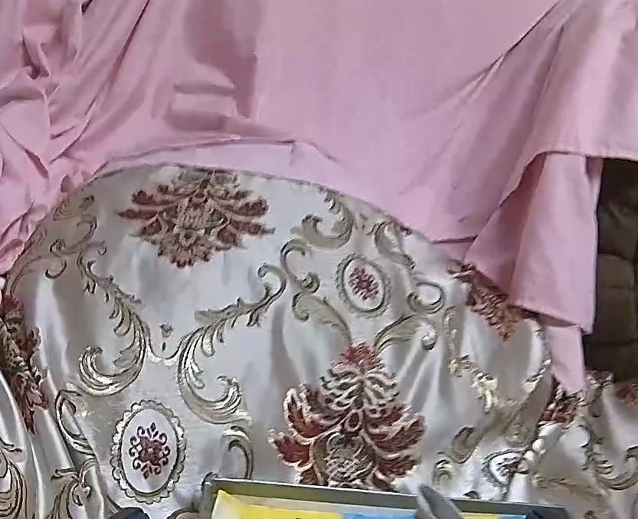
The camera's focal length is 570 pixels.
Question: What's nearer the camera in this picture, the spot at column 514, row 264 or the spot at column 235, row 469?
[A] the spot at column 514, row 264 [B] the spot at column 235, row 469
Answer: [B]

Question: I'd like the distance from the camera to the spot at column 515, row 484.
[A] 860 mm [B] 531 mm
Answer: [B]

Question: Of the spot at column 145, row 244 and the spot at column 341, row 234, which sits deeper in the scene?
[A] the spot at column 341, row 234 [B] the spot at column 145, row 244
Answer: [A]

